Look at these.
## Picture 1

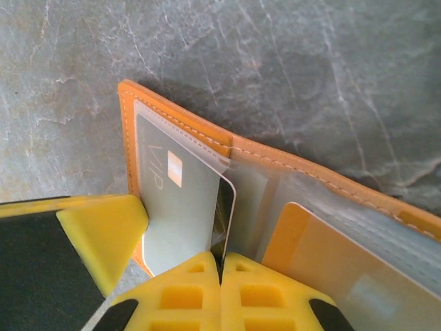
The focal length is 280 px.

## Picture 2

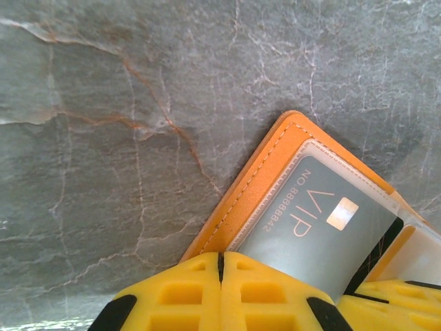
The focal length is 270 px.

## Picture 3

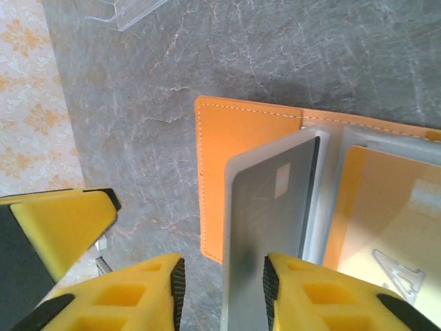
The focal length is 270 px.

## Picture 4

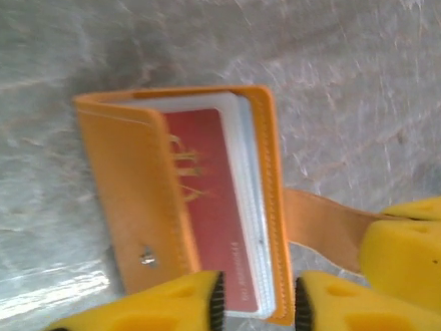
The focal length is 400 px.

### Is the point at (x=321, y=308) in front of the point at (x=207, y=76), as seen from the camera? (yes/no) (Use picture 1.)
Yes

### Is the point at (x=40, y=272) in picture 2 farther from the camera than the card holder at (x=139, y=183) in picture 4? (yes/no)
No

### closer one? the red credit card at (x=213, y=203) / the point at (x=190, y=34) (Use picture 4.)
red credit card at (x=213, y=203)

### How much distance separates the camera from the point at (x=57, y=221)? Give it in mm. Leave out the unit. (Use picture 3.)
110

